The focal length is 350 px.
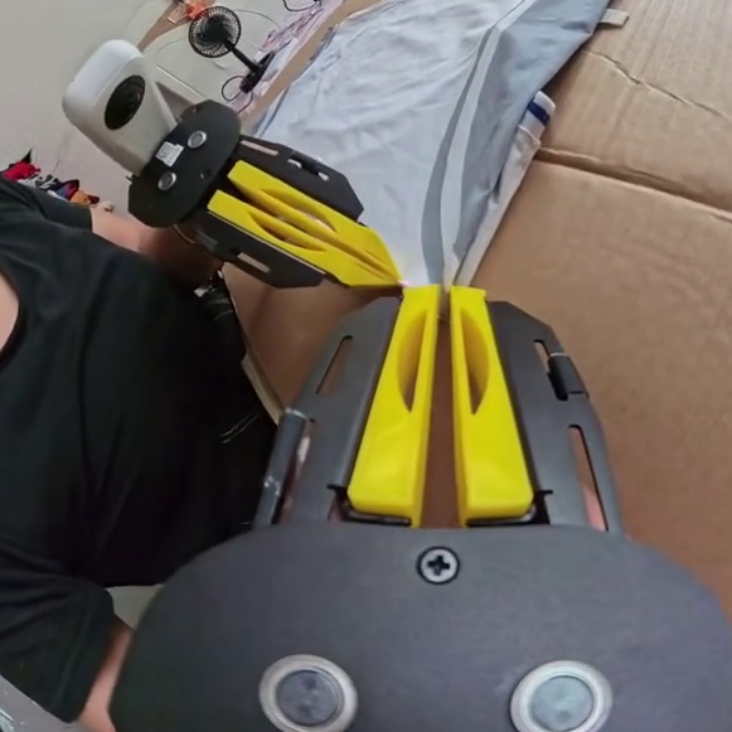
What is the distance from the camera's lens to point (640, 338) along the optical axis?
0.151 meters

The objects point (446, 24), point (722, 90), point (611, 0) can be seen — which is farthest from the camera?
point (446, 24)

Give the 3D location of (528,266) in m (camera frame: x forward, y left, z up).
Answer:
(0.207, -0.106, 0.063)

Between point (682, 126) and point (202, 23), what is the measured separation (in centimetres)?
174.7

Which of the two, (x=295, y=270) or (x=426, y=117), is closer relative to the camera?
(x=295, y=270)

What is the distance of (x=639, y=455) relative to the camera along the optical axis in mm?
146

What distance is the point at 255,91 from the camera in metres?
1.135

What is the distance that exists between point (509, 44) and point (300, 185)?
22.2 cm

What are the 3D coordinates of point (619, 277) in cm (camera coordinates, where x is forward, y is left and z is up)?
(16.2, -14.4, 4.6)

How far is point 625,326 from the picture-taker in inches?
6.22

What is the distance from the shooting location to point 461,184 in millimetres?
243

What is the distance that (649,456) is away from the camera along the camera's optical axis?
142 mm

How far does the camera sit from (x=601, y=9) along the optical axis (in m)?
0.157

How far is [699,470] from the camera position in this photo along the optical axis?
4.77 inches

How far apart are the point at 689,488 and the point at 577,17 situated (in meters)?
0.390

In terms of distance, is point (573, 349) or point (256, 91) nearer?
point (573, 349)

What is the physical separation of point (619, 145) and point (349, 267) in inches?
8.36

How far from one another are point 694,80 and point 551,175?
0.453 ft

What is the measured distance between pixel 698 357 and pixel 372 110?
1.465 ft

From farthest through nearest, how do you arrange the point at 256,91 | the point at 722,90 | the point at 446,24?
the point at 256,91 → the point at 446,24 → the point at 722,90

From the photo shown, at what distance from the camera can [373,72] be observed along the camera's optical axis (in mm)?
418

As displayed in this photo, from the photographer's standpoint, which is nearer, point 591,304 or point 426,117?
point 591,304

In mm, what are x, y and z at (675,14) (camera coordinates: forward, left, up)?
(112, -248, 285)
